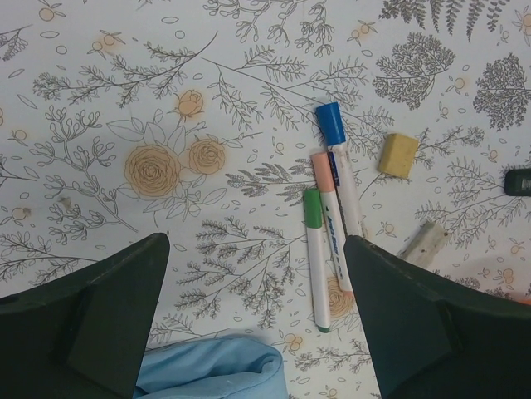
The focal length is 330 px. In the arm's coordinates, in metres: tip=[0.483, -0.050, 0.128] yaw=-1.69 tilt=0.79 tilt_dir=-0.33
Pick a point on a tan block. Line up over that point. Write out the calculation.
Tan block: pixel (397, 155)
Spot straight below the gripper: (230, 210)
Offset right in the picture ≈ 0.131 m
Offset up in the picture ≈ 0.044 m
Picture right, in the arm's axes = (cos(yaw), sin(yaw)) = (cos(-1.69), sin(-1.69)) = (-0.119, -0.993)
Picture up, in the arm's axes = (-sin(yaw), cos(yaw)) = (0.993, -0.119)
Move = offset right × picture right + offset up × picture up = 0.131 × (-0.119, -0.993) + 0.044 × (0.993, -0.119) = (0.028, -0.135) m
Target = tip + move = (0.483, -0.050) + (0.028, -0.135) = (0.511, -0.185) m
Length of the move = √(0.028² + (-0.135)²) = 0.138 m
Lined up before the move (within 0.02 m)? 0.138 ≥ 0.02, so no
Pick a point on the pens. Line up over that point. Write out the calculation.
Pens: pixel (319, 249)
Spot straight below the gripper: (230, 210)
Offset right in the picture ≈ 0.070 m
Offset up in the picture ≈ -0.032 m
Picture right, in the arm's axes = (cos(yaw), sin(yaw)) = (cos(-1.69), sin(-1.69)) = (-0.119, -0.993)
Picture up, in the arm's axes = (-sin(yaw), cos(yaw)) = (0.993, -0.119)
Move = offset right × picture right + offset up × picture up = 0.070 × (-0.119, -0.993) + (-0.032) × (0.993, -0.119) = (-0.040, -0.066) m
Target = tip + move = (0.483, -0.050) + (-0.040, -0.066) = (0.443, -0.116) m
Length of the move = √((-0.040)² + (-0.066)²) = 0.077 m
Lined up before the move (within 0.02 m)? 0.077 ≥ 0.02, so no
